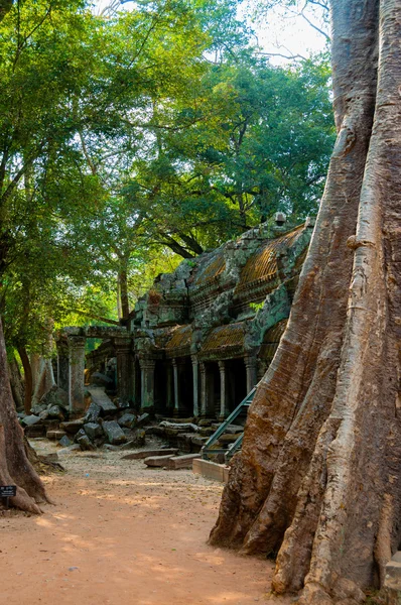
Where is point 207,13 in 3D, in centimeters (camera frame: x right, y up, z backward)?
(26, 1152, -2539)

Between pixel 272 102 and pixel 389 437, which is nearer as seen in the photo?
pixel 389 437

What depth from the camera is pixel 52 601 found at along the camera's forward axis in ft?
12.7

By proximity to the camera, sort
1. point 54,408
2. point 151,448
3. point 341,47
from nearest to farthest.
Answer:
point 341,47 → point 151,448 → point 54,408

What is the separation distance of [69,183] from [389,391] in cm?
925

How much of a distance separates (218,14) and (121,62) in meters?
14.5

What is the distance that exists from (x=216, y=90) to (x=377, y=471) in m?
19.4

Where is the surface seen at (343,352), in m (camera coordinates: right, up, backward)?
(0.99, -0.35, -4.44)

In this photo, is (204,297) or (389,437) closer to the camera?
(389,437)

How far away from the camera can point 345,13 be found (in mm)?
6332

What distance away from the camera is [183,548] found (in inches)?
209

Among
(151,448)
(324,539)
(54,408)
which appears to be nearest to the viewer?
(324,539)

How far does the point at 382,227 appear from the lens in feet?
16.1

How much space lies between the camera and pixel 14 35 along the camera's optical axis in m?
12.6

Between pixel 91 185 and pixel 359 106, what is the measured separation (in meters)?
8.07

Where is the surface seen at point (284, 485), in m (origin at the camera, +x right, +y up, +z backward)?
(0.64, -1.39, -4.82)

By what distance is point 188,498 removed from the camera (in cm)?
798

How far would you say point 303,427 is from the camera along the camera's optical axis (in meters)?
4.88

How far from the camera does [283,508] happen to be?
4812mm

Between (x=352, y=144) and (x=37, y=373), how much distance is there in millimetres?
20227

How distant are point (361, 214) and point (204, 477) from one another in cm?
671

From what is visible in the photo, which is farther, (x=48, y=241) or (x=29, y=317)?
(x=29, y=317)

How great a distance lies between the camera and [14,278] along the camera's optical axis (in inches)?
540
